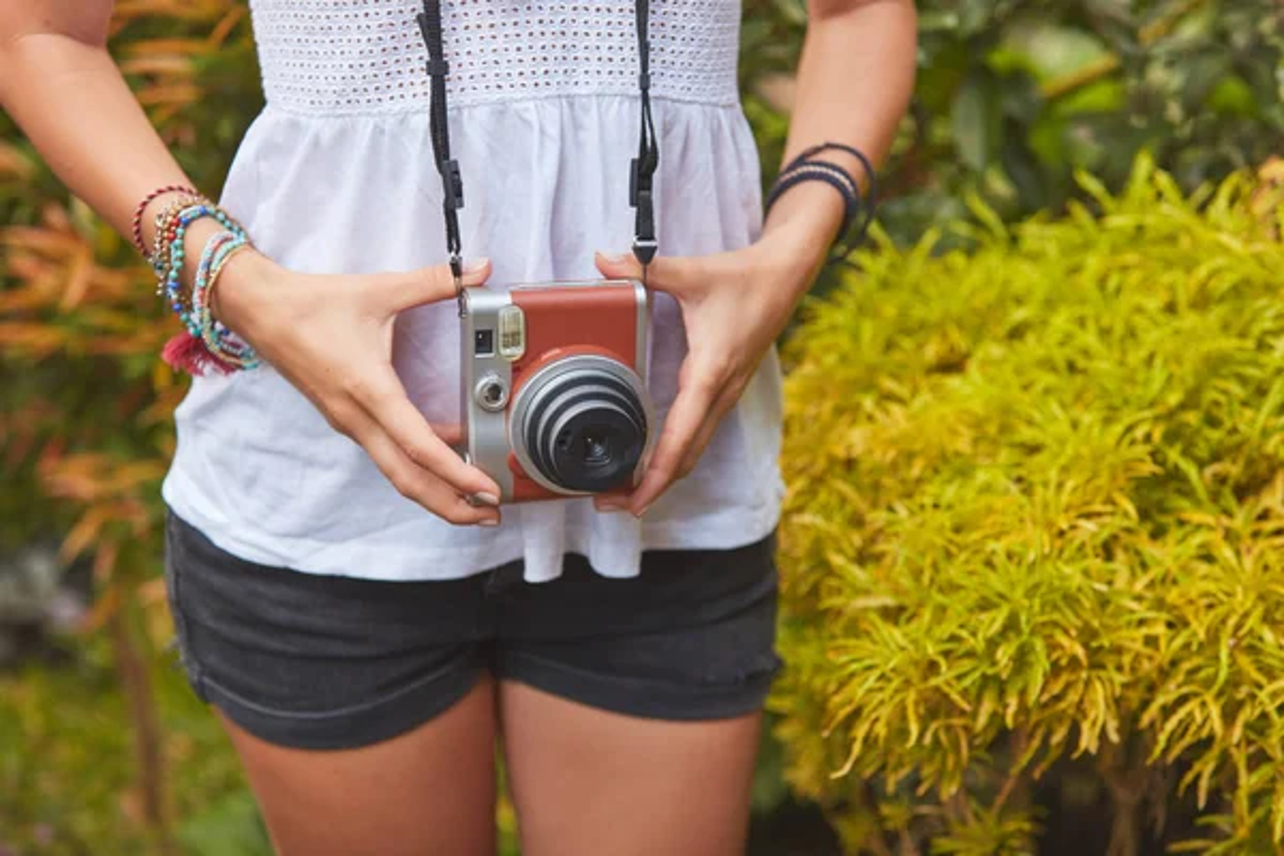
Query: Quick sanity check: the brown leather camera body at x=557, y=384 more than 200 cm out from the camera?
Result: No
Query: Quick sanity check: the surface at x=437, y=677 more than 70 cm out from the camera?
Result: Yes
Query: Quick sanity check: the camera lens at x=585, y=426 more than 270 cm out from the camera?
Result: No
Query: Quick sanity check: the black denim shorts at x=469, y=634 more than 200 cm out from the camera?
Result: No
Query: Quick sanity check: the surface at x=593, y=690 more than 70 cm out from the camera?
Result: Yes
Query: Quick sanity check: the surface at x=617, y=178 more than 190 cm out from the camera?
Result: No
